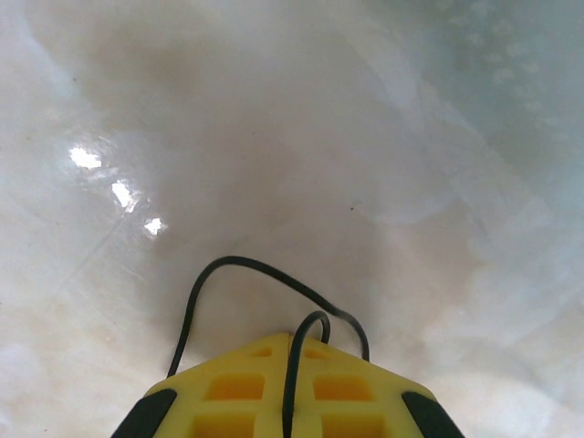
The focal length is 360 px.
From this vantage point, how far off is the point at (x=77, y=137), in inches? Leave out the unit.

2.8

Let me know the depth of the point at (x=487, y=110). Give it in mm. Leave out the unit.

74

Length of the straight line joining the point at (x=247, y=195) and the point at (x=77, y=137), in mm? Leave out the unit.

37

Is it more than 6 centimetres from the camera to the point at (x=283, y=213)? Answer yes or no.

yes

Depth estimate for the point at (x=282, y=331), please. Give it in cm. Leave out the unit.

9.2

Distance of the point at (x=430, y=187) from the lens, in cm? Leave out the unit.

8.0

